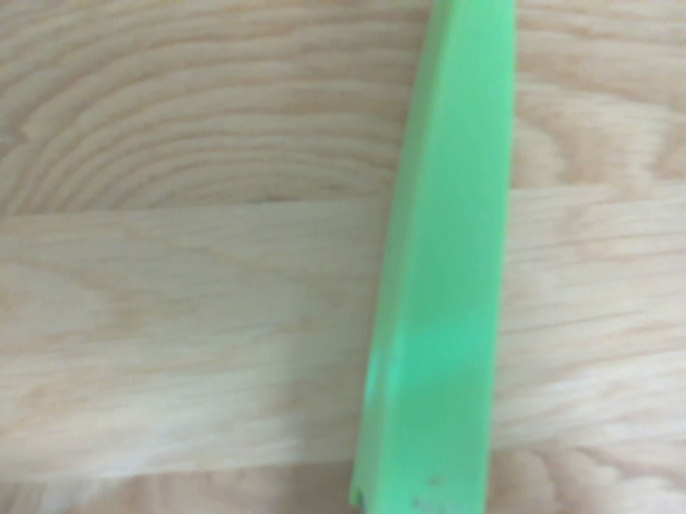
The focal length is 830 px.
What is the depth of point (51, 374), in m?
0.161
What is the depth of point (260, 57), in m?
0.167
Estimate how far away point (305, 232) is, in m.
0.165
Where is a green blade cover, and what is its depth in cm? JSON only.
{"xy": [425, 426], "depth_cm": 14.0}
